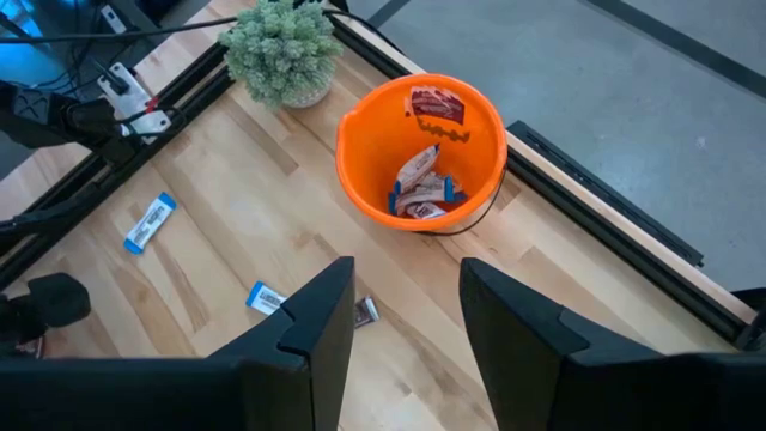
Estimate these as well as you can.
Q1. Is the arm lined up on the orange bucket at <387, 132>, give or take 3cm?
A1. Yes

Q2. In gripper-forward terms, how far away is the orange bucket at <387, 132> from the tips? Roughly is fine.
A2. 37cm

